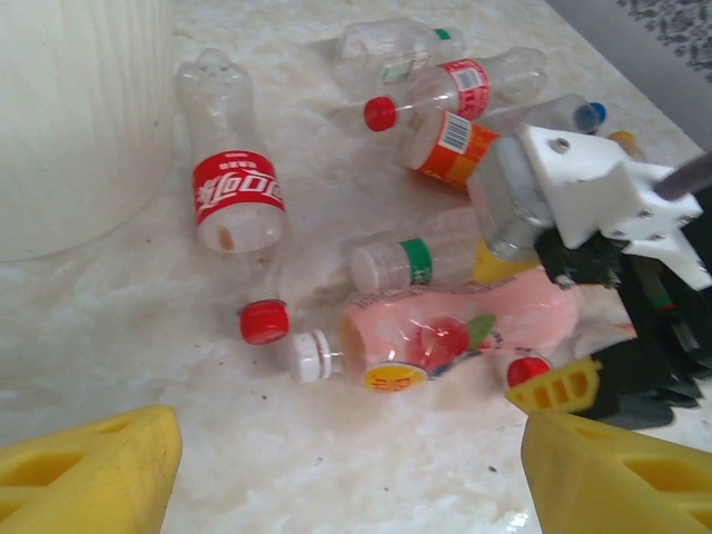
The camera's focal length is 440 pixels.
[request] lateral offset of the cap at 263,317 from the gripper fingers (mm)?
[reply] 54 millimetres to the left, roughly.
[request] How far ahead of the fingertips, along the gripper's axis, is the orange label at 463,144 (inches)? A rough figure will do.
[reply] Around 13 inches forward.
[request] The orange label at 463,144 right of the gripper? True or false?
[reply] true
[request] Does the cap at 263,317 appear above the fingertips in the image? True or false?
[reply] True.
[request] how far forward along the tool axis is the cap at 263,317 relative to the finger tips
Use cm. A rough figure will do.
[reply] About 16 centimetres along the axis.
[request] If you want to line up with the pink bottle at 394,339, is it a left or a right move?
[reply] Right, as far as I can tell.
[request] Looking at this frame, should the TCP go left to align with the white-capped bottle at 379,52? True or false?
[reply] false
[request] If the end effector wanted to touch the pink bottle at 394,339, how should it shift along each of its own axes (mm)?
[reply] The fingertips will meet the pink bottle at 394,339 after a gripper-frame move of 25 millimetres to the right, 79 millimetres down and 146 millimetres forward.
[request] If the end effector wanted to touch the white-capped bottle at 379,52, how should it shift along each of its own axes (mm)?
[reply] It's 27 millimetres to the right, 76 millimetres up and 408 millimetres forward.
